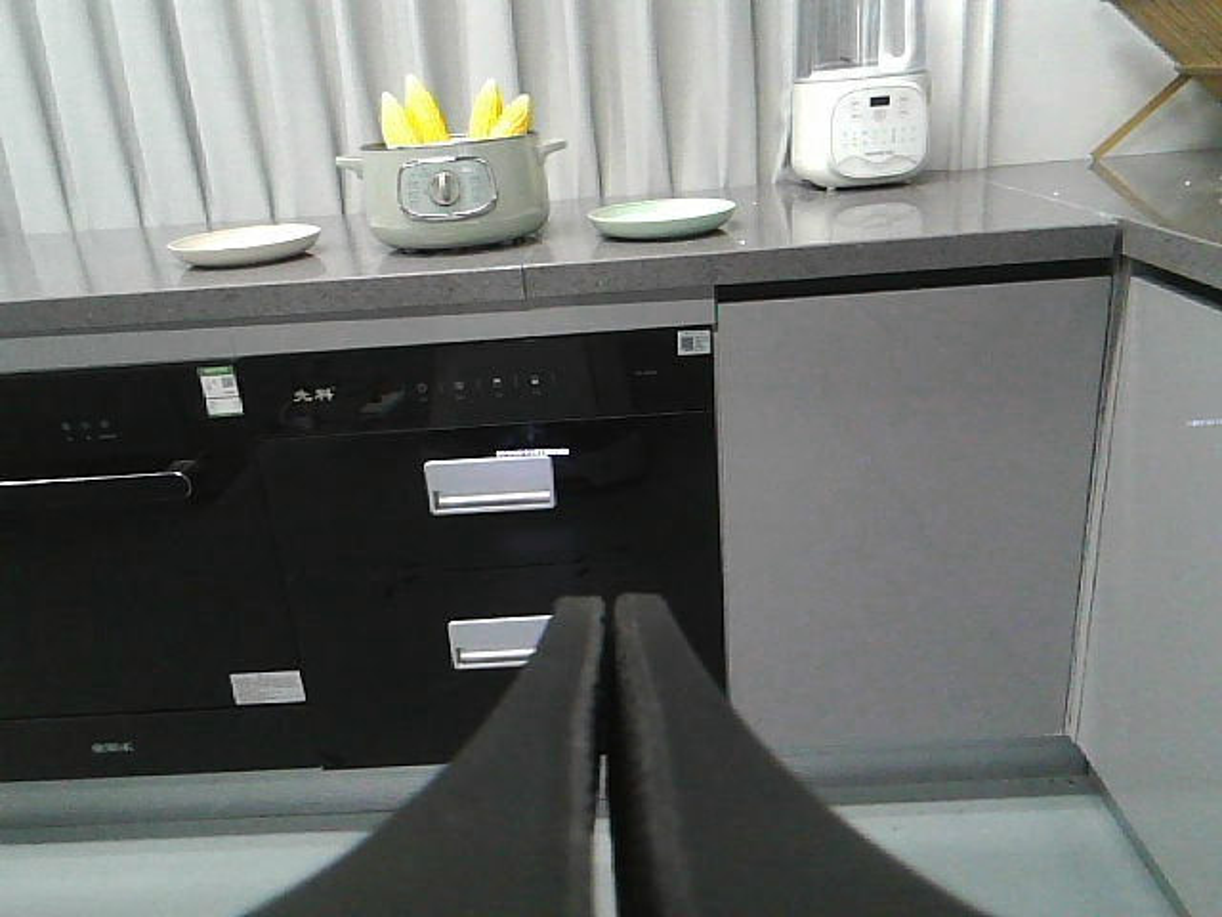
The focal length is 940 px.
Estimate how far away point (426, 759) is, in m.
1.382
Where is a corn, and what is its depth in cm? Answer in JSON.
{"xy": [516, 119], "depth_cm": 127.7}
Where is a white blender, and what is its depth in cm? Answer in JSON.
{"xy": [863, 77], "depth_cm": 143.5}
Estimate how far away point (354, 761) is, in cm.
138.5
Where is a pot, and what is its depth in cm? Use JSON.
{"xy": [461, 191], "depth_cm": 115.8}
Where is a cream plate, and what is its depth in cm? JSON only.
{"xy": [256, 253], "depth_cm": 122.1}
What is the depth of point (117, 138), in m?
1.696
